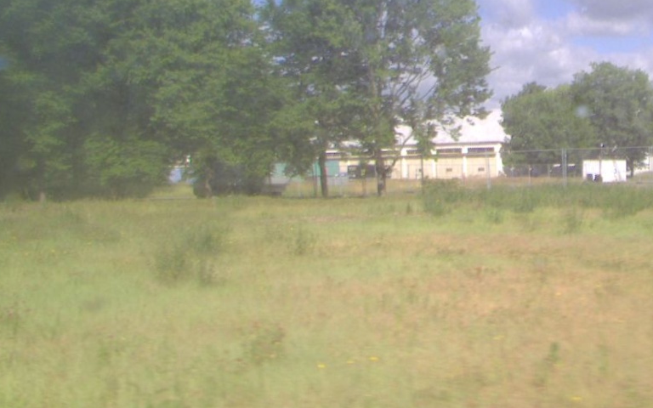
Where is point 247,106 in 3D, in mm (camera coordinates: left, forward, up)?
(3496, 40506, 4382)

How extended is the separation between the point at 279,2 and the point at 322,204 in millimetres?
8651

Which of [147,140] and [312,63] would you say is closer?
[312,63]

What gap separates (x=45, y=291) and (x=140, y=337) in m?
3.69

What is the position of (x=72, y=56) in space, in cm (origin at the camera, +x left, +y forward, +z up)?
(1189, 4393, 691)

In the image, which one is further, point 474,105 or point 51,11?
point 51,11

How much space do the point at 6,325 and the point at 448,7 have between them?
81.5 feet

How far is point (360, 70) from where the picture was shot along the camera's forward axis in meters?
33.8

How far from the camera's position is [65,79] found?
132 feet

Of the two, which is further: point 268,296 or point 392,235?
point 392,235

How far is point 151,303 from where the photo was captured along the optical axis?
31.5 ft

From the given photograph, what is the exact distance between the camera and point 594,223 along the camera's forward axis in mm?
17475

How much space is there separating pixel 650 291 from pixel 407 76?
26095 mm

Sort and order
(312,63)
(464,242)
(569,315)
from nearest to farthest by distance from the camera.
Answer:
1. (569,315)
2. (464,242)
3. (312,63)

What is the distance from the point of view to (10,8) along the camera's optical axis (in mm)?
40130

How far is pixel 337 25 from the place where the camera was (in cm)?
2892

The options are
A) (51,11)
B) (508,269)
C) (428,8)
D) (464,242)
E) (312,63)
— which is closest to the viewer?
(508,269)

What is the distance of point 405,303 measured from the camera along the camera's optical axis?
8839mm

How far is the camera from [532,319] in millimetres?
7969

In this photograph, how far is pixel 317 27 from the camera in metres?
32.1

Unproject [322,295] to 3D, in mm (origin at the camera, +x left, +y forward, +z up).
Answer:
(8, 10401, -1058)

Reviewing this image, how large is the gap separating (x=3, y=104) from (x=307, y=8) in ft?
47.1

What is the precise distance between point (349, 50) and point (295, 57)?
2.12m
